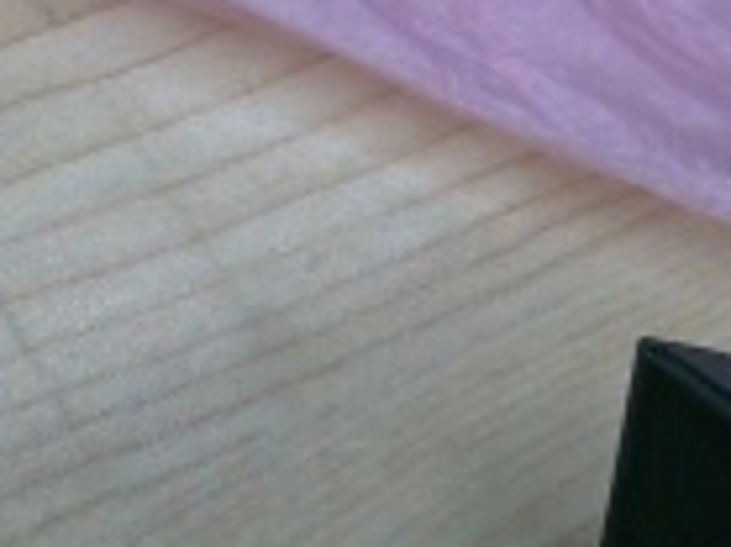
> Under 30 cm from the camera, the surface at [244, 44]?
yes
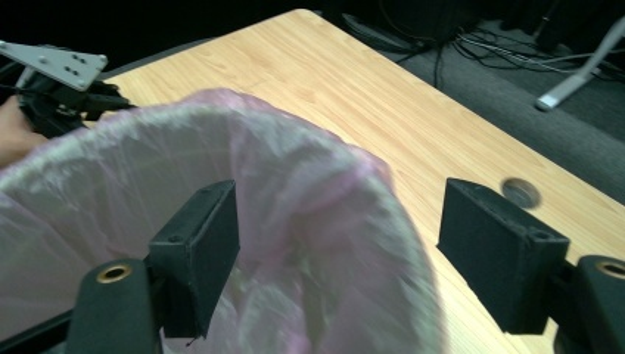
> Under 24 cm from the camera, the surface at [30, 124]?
no
